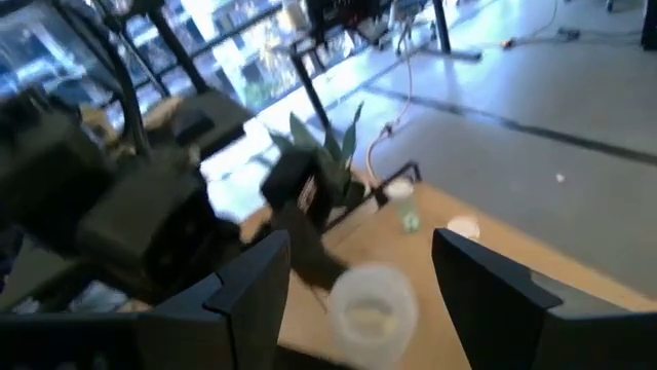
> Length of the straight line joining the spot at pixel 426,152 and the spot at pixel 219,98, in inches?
It comes to 54.2 in.
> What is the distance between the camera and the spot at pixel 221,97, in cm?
Estimated at 113.2 cm.
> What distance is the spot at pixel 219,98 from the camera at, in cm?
Maybe 113.6 cm.
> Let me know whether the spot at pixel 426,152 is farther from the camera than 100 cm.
yes
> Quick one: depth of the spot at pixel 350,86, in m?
3.290 m from the camera.
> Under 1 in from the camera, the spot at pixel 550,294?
no
